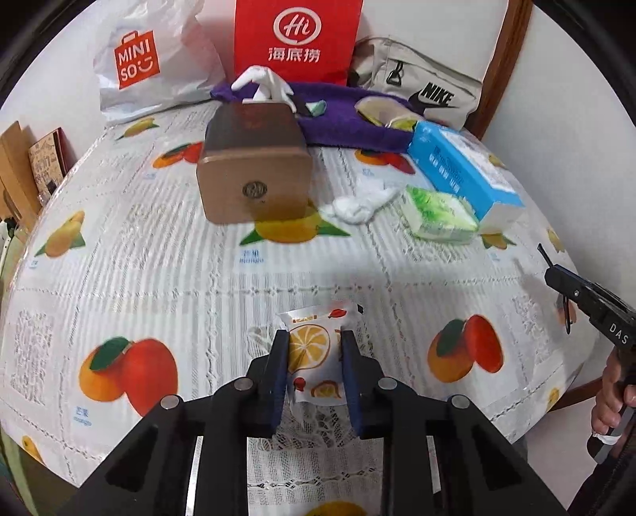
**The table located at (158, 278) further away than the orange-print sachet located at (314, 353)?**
yes

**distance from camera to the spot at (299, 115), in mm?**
242 mm

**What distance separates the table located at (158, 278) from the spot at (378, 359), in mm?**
160 mm

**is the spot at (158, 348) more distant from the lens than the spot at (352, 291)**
no

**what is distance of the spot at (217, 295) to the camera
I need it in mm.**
151 mm

